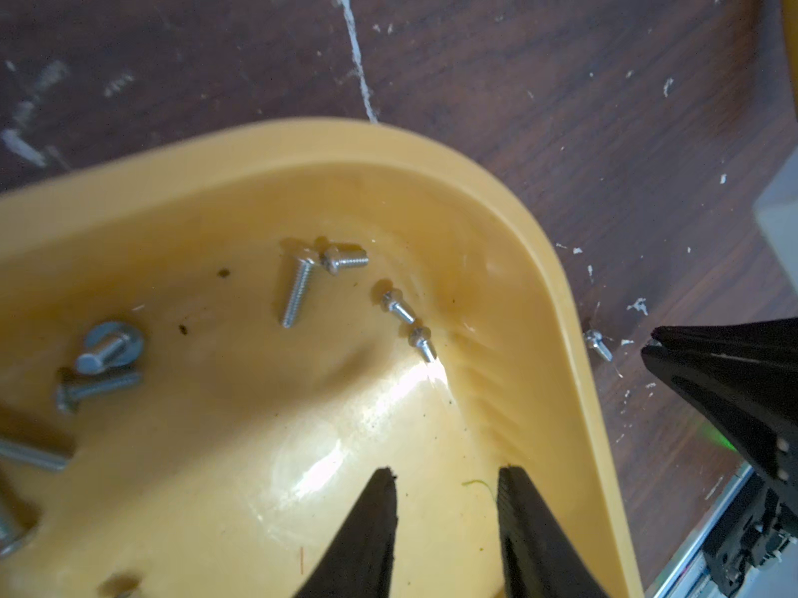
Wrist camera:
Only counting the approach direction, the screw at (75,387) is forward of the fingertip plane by 6 mm.
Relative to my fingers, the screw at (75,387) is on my left.
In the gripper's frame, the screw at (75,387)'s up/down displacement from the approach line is 28 mm up.
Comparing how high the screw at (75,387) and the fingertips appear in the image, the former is higher.
